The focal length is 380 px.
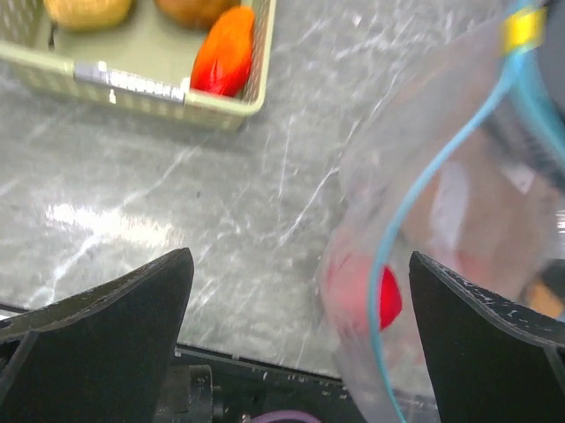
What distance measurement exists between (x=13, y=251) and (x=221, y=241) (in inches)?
6.80

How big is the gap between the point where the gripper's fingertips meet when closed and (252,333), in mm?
260

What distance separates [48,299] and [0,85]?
0.194 meters

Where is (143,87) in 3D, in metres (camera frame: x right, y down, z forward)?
(-0.109, -0.098, 0.309)

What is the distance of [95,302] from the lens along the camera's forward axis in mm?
94

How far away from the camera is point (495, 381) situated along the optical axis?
0.073 metres

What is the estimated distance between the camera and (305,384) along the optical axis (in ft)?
1.278

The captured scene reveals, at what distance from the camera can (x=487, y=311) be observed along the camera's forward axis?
8.3 cm

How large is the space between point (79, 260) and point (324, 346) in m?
0.251

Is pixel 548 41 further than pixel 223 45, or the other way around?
pixel 223 45

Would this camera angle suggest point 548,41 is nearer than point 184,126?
Yes

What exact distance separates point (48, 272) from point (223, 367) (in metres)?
0.175

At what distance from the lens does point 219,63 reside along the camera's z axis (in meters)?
0.362

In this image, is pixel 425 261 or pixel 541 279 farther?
pixel 541 279

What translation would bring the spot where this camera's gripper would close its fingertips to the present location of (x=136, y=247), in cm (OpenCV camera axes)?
(-14.2, 1.5, 21.8)

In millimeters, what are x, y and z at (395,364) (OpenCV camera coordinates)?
(130, 176, 425)

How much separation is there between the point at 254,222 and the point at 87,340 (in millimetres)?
322

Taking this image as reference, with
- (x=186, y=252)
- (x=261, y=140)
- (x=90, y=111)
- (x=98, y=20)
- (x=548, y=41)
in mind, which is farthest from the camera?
(x=261, y=140)

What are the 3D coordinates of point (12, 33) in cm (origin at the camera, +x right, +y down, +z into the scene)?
(-21.6, -14.4, 32.5)

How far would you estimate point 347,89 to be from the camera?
470mm

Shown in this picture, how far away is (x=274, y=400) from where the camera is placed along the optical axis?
1.231 ft

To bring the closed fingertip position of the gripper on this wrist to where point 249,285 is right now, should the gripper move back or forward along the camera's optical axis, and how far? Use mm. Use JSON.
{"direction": "forward", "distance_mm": 243}

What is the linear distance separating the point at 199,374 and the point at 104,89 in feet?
0.814

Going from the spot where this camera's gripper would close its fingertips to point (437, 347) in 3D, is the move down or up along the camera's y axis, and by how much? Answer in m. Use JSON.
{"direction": "down", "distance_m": 0.022}

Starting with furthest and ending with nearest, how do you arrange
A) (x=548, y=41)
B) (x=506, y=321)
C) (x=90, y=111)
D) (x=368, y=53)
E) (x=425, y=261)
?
1. (x=368, y=53)
2. (x=90, y=111)
3. (x=548, y=41)
4. (x=425, y=261)
5. (x=506, y=321)

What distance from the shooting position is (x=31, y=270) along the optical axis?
340mm

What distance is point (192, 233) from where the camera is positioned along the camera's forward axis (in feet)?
1.262
